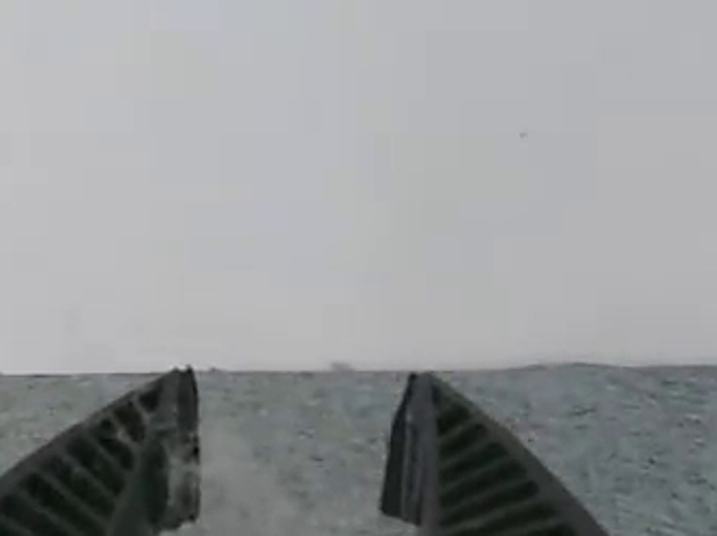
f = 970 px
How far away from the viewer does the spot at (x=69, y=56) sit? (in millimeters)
439 millimeters
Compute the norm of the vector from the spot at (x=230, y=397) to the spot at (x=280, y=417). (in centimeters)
3.0 centimeters
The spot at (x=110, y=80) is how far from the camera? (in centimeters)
44.4 centimeters
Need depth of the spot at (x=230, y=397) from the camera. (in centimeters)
48.7 centimeters
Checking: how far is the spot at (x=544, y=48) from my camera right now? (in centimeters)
43.1 centimeters
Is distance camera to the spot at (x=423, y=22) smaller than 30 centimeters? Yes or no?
no
